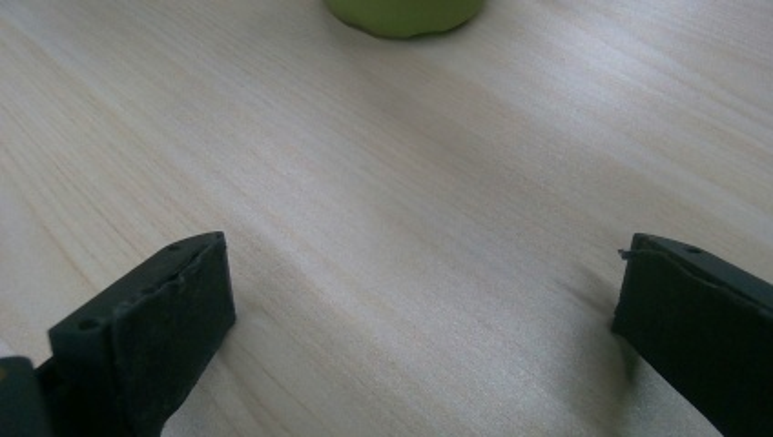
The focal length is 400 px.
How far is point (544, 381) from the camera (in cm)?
9.1
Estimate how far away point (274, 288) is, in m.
0.10
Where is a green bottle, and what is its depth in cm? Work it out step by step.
Location: (392, 19)
Edge pixels: (340, 19), (469, 19)
Size in the image = 469 - 340 = 129 px
Physical size ~ 4.5 cm
Distance from the camera = focal length * physical size / size in the image = 400 * 4.5 / 129 = 14.0 cm
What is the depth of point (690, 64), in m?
0.14
